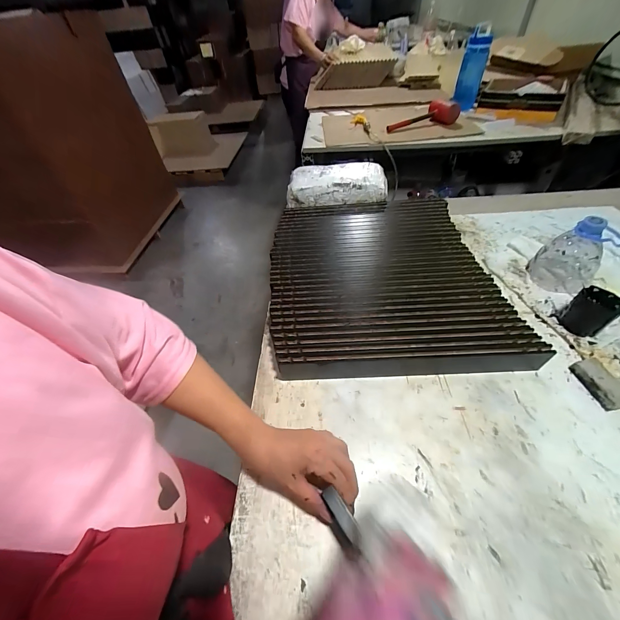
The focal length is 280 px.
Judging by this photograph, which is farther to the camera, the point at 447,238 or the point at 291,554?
the point at 447,238

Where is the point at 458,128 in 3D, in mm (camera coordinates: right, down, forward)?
(675, -826, 1289)

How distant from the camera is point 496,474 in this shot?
1.153 feet

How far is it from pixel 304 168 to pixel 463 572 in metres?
0.814

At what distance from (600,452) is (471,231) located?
0.500 m

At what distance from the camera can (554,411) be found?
1.312 ft

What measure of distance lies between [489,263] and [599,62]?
1.574 meters

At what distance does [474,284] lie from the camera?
0.500 meters

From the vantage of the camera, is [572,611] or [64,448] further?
[572,611]

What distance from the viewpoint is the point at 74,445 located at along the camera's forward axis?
15.0 cm

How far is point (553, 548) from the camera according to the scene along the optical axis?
30.5cm

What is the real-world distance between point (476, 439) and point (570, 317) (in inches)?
11.03

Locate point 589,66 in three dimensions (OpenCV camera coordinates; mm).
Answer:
(1237, -1077, 1255)

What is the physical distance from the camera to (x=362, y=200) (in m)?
0.720

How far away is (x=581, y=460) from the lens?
14.09 inches

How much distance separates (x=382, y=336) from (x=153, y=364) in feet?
1.021

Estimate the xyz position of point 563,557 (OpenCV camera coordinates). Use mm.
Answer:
(268, 261, 300)

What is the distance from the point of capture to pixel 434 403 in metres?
0.417

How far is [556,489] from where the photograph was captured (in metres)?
0.338

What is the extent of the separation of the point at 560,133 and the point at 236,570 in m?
1.669

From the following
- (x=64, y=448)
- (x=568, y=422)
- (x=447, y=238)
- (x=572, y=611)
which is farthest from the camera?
(x=447, y=238)

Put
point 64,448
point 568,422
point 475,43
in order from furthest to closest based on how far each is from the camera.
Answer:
point 475,43
point 568,422
point 64,448

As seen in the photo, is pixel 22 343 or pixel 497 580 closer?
pixel 22 343
